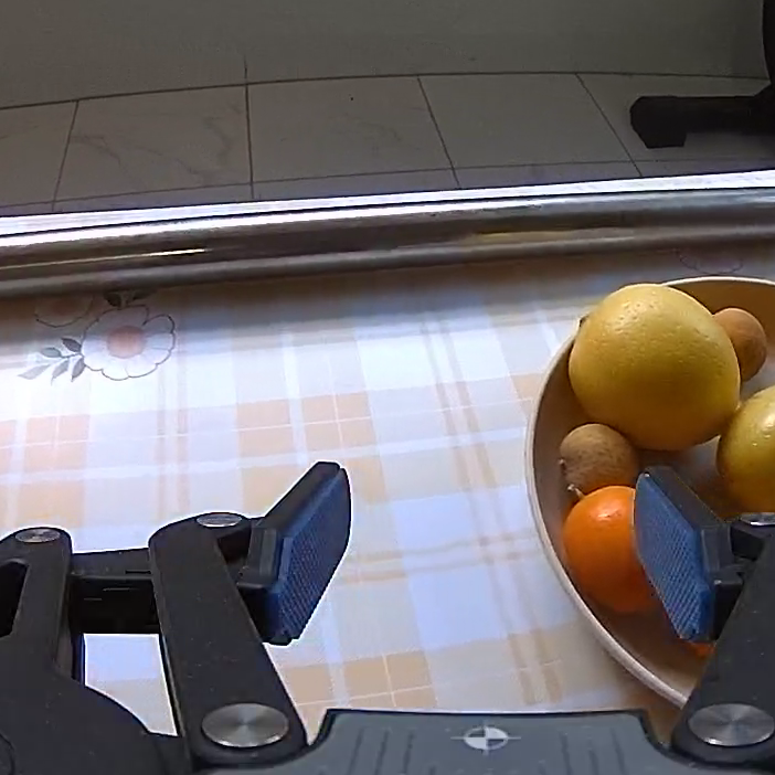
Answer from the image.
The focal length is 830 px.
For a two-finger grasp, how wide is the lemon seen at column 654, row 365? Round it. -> 6 cm
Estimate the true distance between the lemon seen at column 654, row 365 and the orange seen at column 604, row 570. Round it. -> 7 cm
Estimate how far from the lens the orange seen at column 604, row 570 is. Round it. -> 23 cm
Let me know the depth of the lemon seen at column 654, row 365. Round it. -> 26 cm
